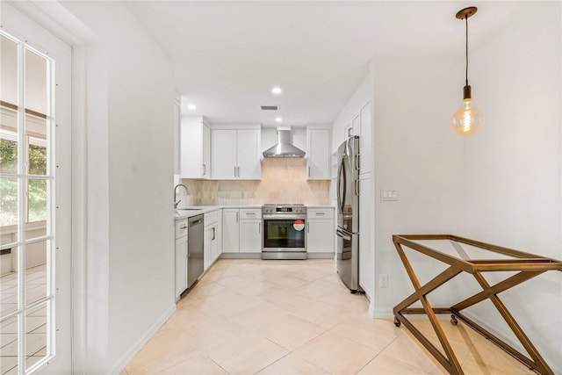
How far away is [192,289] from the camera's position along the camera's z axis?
10.1 feet

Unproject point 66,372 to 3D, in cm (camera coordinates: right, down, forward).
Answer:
(-124, 107, 151)

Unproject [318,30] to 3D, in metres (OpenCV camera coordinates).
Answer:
(0.29, -1.20, 1.99)

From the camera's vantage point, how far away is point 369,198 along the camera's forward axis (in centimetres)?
261

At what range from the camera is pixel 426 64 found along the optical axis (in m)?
2.45

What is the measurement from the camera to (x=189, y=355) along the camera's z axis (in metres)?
1.84

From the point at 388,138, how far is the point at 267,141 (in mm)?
2898

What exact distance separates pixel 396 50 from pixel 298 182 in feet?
10.2

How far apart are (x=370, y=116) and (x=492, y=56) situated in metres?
1.02

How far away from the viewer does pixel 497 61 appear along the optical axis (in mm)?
2070

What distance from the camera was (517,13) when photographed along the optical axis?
5.93 ft

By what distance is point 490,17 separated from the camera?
1850 millimetres

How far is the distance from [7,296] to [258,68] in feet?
7.98

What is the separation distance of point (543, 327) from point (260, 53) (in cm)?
290

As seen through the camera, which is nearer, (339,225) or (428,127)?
(428,127)

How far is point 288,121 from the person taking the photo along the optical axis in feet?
15.2

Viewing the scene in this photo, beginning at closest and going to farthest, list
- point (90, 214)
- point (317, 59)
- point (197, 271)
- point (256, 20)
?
point (90, 214) < point (256, 20) < point (317, 59) < point (197, 271)

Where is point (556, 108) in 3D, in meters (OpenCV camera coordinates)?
(1.72, -0.49, 1.62)

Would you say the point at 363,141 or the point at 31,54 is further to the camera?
the point at 363,141

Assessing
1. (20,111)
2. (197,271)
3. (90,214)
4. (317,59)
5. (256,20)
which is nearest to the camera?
(20,111)

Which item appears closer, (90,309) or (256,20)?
(90,309)

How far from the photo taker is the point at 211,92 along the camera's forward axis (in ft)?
10.6

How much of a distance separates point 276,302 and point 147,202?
165 centimetres
